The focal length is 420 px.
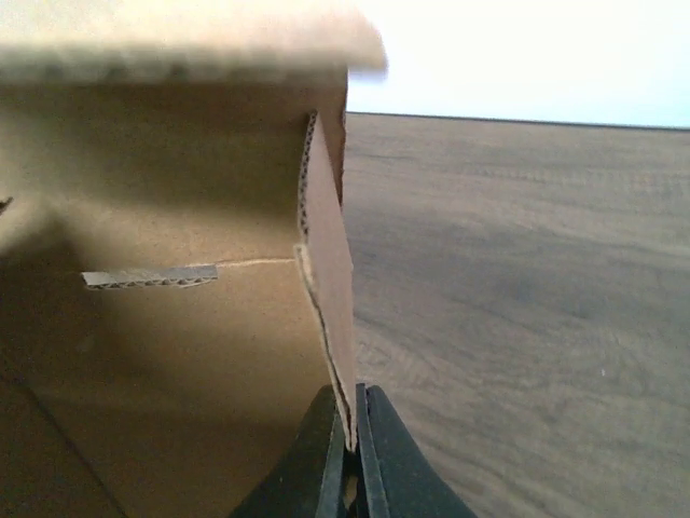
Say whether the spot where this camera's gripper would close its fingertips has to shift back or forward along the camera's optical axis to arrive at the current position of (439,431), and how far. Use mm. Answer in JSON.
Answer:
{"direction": "forward", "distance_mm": 162}

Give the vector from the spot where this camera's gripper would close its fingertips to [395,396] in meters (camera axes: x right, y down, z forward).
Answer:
(0.033, 0.057, 0.185)

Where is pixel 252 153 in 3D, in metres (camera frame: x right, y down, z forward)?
(-0.021, -0.024, 0.097)

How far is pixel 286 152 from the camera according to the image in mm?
96

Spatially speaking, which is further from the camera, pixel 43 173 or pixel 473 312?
pixel 473 312

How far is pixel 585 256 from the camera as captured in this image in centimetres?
32.3

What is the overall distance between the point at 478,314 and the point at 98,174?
26.9 cm

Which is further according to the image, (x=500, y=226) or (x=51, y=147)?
(x=500, y=226)

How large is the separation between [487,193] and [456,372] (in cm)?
19.3

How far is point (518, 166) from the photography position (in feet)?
1.369

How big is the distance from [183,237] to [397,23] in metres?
0.480

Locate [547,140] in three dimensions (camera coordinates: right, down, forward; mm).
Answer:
(213, -123, 436)

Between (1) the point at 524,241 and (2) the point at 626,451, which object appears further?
(1) the point at 524,241

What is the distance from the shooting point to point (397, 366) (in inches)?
11.64

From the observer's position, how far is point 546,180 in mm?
393

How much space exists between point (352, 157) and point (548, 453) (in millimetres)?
369

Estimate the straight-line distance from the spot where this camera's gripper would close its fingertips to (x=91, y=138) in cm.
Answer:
8.6

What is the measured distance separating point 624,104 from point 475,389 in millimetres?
362

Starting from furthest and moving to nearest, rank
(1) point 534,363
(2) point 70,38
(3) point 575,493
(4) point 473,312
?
(4) point 473,312 → (1) point 534,363 → (3) point 575,493 → (2) point 70,38

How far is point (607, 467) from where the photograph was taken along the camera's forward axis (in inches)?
8.81

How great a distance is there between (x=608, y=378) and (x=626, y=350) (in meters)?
0.025

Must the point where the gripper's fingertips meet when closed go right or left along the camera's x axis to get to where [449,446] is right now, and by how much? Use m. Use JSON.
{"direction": "right", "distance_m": 0.062}

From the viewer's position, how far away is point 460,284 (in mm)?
332

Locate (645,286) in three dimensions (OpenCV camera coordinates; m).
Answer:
(0.213, 0.019, 0.293)

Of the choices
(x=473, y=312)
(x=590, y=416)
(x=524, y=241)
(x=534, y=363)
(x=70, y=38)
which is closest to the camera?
(x=70, y=38)

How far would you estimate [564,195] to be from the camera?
0.374m

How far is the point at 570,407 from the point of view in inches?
9.82
